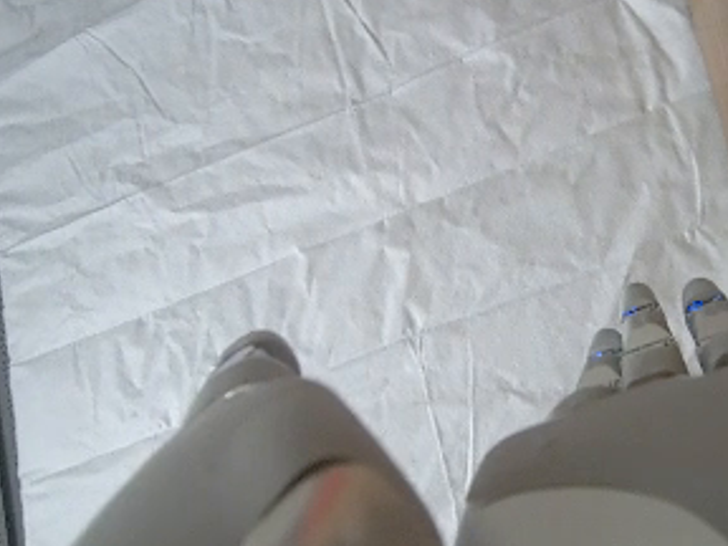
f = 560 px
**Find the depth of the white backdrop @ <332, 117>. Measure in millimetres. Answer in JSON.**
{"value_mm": 622}

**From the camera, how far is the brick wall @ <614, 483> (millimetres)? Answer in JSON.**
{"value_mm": null}

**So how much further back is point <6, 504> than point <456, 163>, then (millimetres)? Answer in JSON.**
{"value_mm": 979}

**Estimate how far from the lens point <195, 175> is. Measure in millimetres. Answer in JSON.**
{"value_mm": 695}

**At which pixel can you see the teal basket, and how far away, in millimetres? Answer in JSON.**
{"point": null, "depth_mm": null}

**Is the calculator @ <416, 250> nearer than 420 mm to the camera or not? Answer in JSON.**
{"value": null}

